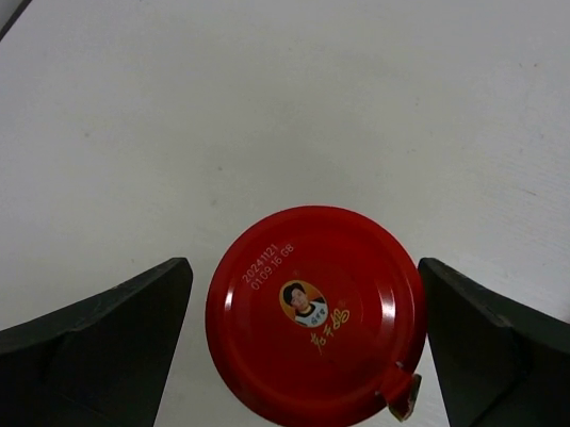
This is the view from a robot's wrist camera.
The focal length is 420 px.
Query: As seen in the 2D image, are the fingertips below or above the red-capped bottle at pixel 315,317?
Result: In the 2D image, the fingertips are above the red-capped bottle at pixel 315,317.
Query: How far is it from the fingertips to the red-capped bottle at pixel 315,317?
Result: About 1.4 in from the red-capped bottle at pixel 315,317.
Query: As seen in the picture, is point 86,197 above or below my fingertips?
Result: Point 86,197 appears above the fingertips in the picture.
